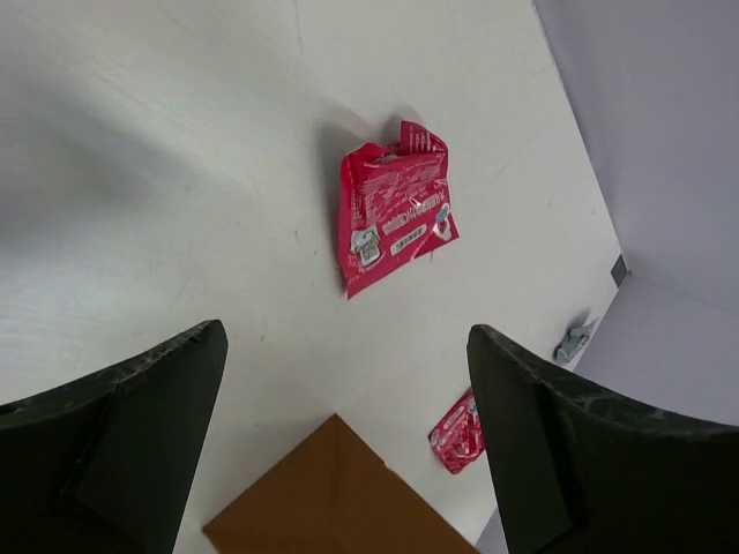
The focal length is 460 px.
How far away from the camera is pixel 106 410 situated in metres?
0.082

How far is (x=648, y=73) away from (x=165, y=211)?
0.336m

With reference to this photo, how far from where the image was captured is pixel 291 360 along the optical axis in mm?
271

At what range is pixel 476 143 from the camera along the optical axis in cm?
31.0

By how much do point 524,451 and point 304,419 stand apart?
22.8 cm

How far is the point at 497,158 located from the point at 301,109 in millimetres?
184

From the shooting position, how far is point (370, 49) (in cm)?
21.8

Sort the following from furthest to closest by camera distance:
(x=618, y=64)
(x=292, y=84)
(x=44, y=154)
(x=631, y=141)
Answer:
(x=631, y=141)
(x=618, y=64)
(x=292, y=84)
(x=44, y=154)

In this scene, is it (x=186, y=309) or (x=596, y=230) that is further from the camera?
(x=596, y=230)

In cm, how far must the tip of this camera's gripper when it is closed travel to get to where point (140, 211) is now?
9.5

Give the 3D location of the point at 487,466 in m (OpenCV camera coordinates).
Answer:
(0.186, 0.272, 0.660)

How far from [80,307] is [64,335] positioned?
0.012 meters

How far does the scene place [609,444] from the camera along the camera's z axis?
0.063 meters

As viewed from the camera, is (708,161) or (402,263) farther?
(708,161)

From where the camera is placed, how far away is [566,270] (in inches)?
21.56

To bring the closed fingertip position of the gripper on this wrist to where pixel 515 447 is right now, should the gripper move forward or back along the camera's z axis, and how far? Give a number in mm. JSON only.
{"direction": "back", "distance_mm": 48}

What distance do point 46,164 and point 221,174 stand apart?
63mm

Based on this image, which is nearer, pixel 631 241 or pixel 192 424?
pixel 192 424

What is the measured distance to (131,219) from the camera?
0.570 feet

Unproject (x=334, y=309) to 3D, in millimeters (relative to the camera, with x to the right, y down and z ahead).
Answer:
(-16, 18, 279)

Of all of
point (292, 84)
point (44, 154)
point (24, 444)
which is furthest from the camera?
point (292, 84)

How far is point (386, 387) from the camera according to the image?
36.2 centimetres

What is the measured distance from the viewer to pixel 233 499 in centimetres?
28.7

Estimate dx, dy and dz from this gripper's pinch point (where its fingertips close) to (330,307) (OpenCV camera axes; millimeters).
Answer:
(-13, -1, 127)

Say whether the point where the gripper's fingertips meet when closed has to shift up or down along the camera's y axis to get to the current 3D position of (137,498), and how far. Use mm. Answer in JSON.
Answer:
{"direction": "down", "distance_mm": 28}

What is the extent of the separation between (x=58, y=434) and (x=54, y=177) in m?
0.116

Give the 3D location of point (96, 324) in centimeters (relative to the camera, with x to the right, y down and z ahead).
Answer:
(-10.6, 1.8, 18.1)
